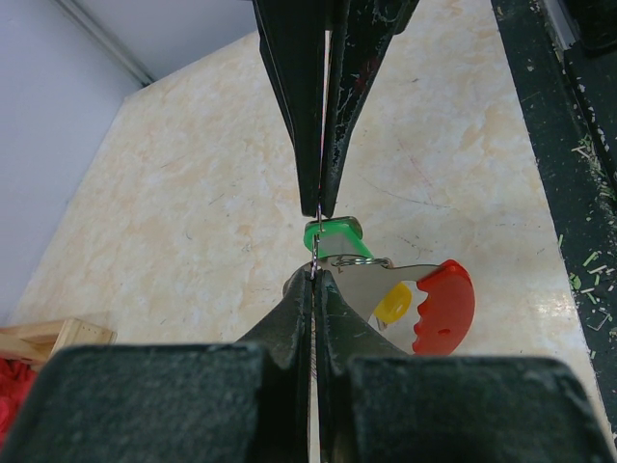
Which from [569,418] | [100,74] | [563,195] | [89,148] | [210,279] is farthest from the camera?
[100,74]

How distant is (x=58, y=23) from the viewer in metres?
0.705

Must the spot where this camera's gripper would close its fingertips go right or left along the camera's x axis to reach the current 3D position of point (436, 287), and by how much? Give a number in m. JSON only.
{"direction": "right", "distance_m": 0.053}

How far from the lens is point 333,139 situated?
12.4 cm

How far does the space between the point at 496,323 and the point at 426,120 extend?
20.2 cm

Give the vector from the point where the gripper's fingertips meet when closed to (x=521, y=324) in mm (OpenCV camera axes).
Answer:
(128, 38, 83)

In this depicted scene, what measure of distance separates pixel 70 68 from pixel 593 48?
0.820 meters

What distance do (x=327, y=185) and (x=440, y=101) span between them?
0.273m

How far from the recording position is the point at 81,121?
0.714 m

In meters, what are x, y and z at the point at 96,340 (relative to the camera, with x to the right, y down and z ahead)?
(-0.229, 0.115, 0.394)

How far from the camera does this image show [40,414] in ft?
0.100

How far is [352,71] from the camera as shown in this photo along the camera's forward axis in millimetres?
110

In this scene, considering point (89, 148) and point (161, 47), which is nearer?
point (89, 148)

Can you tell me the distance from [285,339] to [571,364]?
0.671ft

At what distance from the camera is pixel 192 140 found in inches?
22.09

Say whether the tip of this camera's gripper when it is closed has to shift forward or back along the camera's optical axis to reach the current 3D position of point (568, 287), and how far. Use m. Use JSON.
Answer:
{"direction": "forward", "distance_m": 0.081}

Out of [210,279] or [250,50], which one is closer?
[210,279]

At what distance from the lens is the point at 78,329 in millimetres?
380

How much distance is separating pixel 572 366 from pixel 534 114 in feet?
0.698

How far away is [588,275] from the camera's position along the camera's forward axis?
0.792ft

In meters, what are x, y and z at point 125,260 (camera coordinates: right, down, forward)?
(-0.242, 0.037, 0.483)

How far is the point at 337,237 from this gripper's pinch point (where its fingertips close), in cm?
2.0

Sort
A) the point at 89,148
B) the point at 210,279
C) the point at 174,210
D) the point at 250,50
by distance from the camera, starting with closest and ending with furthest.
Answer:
the point at 210,279, the point at 174,210, the point at 250,50, the point at 89,148

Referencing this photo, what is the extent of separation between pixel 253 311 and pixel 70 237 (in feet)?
1.379

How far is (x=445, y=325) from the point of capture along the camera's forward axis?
0.631ft

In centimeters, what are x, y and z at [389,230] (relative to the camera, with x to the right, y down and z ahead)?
(6.4, -0.2, 31.4)

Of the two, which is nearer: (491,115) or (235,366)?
(235,366)
